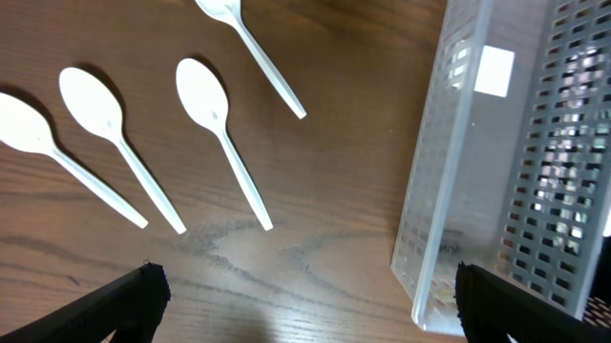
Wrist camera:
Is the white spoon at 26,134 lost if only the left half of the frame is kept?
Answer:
no
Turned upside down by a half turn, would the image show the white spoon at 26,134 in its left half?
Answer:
no
